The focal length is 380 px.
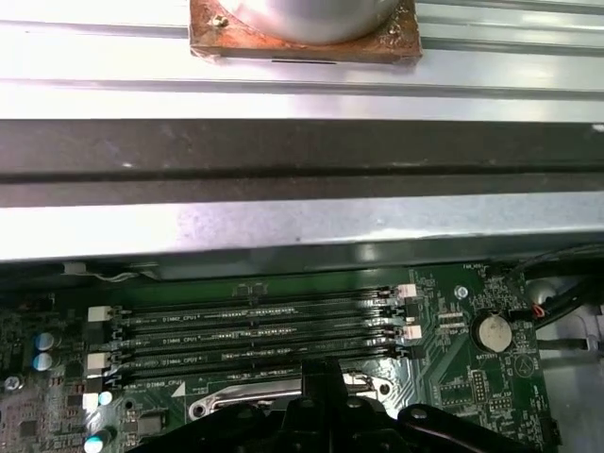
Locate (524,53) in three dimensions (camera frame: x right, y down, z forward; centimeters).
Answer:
(16.9, -13.4, 27.9)

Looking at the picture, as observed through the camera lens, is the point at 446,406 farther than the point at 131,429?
Yes

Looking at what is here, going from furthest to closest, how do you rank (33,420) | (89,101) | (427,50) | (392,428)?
1. (427,50)
2. (89,101)
3. (33,420)
4. (392,428)

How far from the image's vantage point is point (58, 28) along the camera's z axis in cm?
23.0

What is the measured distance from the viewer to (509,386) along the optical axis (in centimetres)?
20.7

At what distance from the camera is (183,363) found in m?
0.183

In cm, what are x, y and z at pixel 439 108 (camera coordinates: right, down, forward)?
(9.8, -8.6, 26.3)

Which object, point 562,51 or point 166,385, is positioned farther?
point 562,51

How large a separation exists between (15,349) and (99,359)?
4.8 cm

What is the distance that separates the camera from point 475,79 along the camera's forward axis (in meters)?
0.269

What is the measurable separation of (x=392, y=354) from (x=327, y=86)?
175 mm

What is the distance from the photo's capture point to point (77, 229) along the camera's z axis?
4.7 centimetres

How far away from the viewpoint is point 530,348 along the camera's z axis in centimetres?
21.3

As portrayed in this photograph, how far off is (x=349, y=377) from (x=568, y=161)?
0.509ft

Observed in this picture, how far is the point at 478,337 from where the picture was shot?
0.204 metres

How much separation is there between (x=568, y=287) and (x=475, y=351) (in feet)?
0.290

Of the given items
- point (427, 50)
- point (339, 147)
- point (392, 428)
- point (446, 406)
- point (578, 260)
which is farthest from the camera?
point (427, 50)

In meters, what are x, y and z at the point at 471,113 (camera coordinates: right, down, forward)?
(0.123, -0.083, 0.266)

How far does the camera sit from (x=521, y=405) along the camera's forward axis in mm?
205

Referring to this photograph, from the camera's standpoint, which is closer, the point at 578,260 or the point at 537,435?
the point at 537,435

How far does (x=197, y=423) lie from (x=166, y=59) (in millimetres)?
221

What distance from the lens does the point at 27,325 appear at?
17.6cm

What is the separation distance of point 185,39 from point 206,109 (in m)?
0.051
